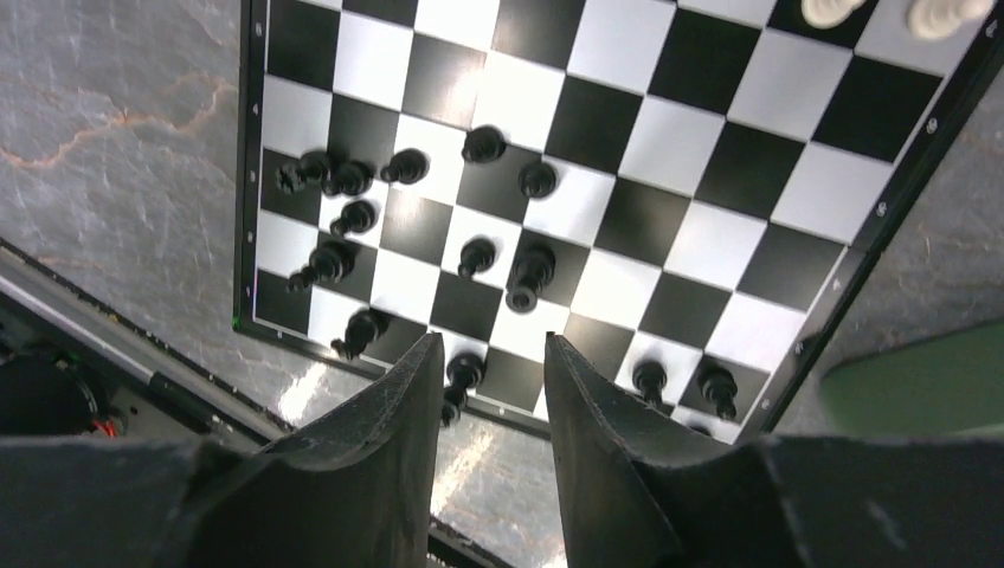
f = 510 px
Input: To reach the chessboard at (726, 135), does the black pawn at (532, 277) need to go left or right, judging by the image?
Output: right
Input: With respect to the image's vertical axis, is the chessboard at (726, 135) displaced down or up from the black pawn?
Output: up
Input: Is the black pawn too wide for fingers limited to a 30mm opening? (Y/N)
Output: N
